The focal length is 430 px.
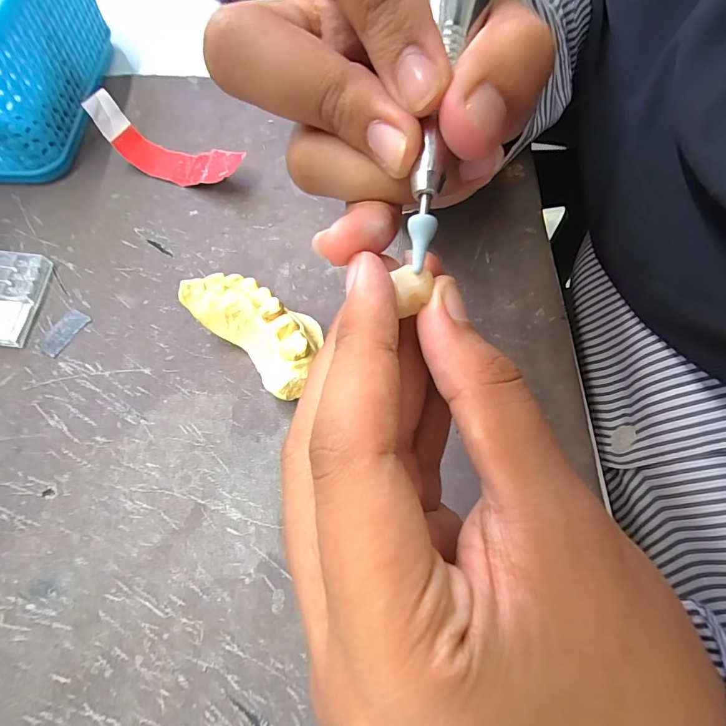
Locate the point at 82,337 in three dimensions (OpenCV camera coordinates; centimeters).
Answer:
(-12.7, -1.1, 19.3)

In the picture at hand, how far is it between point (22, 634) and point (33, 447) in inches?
2.65

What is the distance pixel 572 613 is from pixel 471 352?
5.0cm

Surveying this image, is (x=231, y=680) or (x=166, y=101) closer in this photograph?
(x=231, y=680)

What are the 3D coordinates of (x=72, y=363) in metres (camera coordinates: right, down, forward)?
(-0.129, 0.000, 0.188)

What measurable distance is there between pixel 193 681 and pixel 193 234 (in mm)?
191

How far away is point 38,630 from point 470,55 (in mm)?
217

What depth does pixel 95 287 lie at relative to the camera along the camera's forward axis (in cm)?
20.3

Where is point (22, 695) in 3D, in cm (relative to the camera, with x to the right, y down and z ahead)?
(-11.4, 11.1, 14.3)

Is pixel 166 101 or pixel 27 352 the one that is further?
pixel 166 101

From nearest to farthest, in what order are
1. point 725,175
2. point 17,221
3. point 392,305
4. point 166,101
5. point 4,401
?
1. point 392,305
2. point 725,175
3. point 4,401
4. point 17,221
5. point 166,101

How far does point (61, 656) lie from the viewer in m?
0.147

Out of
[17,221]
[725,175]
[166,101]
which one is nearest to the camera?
[725,175]

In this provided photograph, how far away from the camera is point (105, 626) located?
0.497 ft

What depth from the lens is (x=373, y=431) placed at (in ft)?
0.239

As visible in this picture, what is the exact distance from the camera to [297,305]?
205 millimetres

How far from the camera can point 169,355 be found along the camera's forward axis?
0.629ft

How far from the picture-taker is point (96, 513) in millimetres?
166

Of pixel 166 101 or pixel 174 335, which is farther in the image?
pixel 166 101

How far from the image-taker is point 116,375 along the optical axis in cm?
18.7

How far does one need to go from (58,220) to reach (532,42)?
0.230 m

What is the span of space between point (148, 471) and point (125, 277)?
0.314 feet

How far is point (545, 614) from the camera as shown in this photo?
2.87 inches
